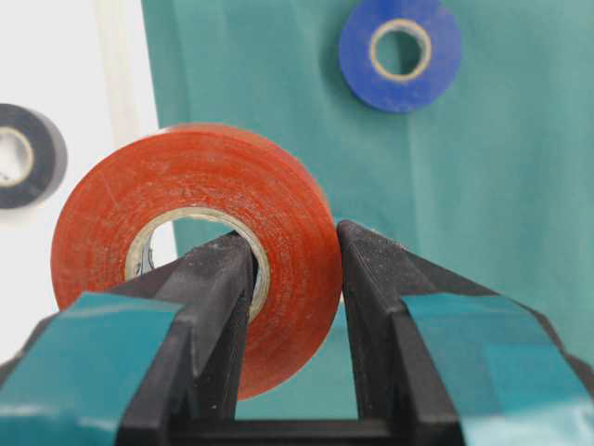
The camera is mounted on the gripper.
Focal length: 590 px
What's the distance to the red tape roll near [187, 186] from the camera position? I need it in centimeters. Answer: About 14.1 cm
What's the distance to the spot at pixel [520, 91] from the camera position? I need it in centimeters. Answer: About 38.7 cm
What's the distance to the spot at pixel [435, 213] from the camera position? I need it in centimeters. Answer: About 39.5 cm
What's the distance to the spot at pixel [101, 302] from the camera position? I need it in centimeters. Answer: About 9.2 cm
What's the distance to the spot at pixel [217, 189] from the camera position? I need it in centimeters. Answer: About 14.2 cm
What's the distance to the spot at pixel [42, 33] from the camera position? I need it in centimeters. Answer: About 39.1 cm
